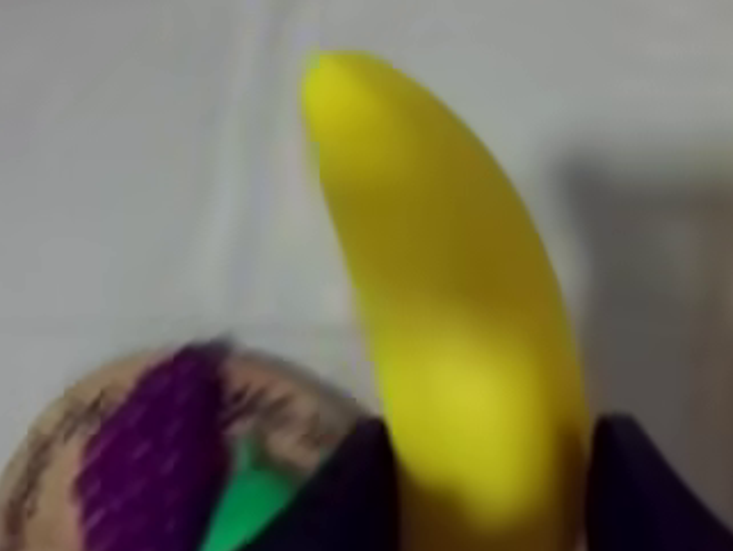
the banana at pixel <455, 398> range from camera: 12.1 centimeters
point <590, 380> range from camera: 34.4 centimeters
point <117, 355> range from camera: 44.9 centimeters
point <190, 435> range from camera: 37.0 centimeters
